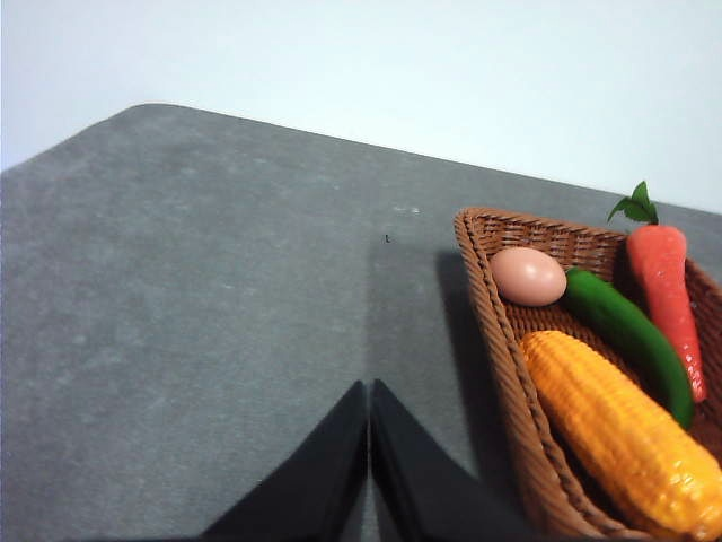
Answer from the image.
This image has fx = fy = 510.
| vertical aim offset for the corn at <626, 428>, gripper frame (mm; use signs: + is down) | 82 |
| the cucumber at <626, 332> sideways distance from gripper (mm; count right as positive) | 178 |
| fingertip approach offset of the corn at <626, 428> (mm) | 95 |
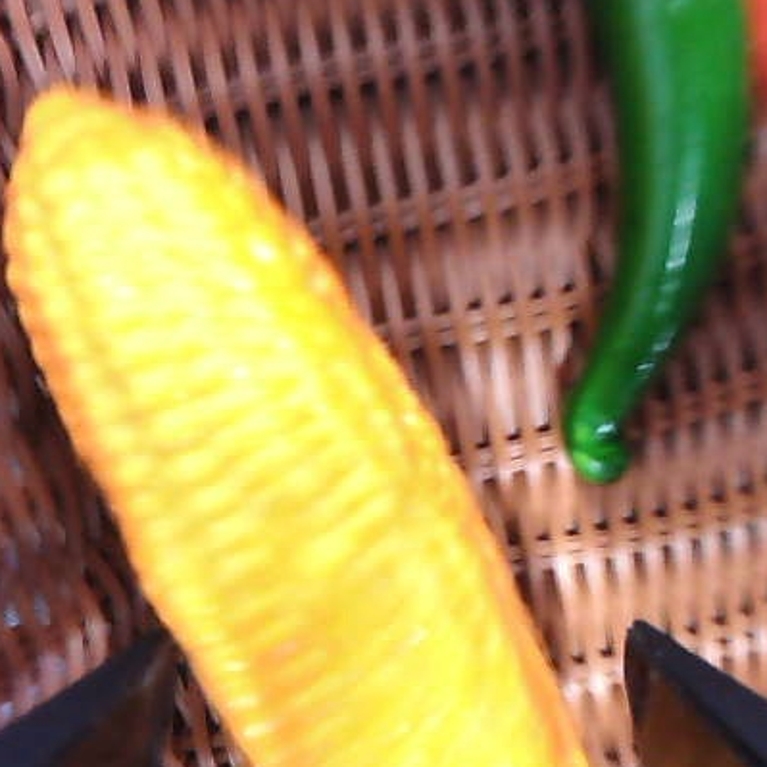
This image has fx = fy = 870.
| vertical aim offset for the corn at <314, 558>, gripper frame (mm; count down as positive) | -19 |
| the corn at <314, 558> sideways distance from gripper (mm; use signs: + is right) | -12 |
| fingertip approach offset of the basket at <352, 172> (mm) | 50 |
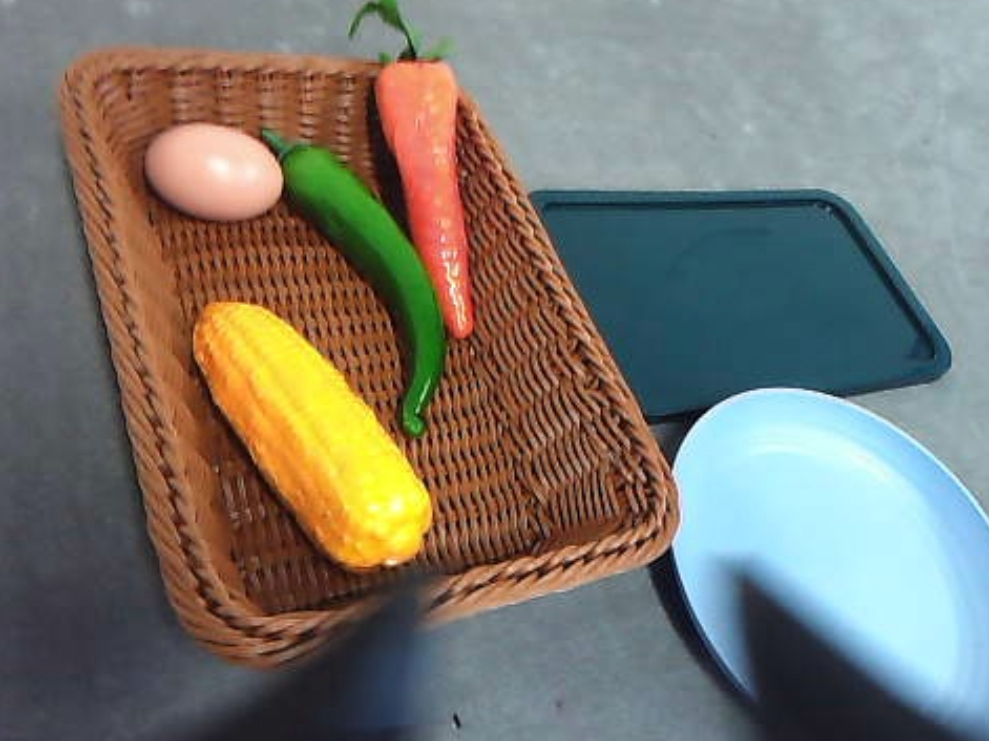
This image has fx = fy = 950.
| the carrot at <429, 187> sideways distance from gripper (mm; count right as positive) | -75 |
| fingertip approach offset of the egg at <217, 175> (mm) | 332 |
